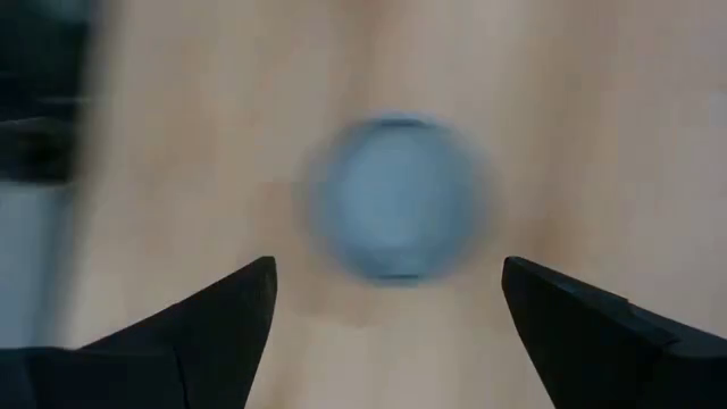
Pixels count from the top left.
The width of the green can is 3.8 inches.
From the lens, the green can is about 8.5 inches away.
